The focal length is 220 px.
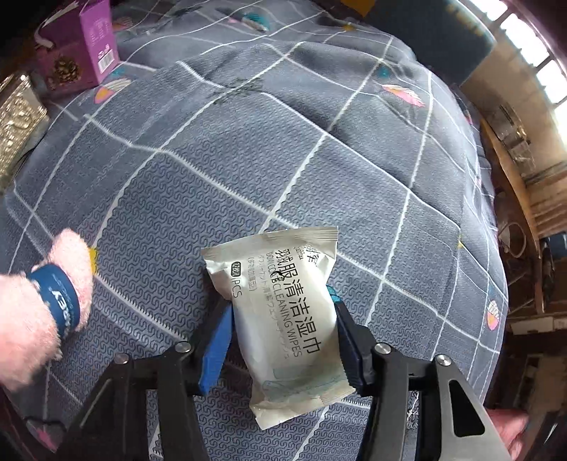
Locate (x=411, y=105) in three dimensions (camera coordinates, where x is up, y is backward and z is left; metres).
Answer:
(0.195, -0.212, -0.178)

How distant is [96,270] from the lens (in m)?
0.114

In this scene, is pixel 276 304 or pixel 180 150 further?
pixel 180 150

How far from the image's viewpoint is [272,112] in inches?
7.00

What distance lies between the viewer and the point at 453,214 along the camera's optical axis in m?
0.197

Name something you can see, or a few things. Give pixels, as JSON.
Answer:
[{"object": "purple box", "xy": [82, 42]}]

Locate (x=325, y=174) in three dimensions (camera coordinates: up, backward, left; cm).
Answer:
(6.3, -17.6, -3.7)

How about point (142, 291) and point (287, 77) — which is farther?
point (287, 77)

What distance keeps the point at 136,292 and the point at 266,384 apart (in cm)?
10.1

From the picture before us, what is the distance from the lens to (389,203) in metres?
0.187

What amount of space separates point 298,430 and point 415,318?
0.458ft

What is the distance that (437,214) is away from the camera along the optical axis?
0.641ft

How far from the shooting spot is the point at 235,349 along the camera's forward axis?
0.127m

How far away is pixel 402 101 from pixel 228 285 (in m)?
0.305

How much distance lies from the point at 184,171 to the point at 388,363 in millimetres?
171

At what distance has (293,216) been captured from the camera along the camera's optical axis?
160mm

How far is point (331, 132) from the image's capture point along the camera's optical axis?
189 millimetres

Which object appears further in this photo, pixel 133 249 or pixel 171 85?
pixel 171 85
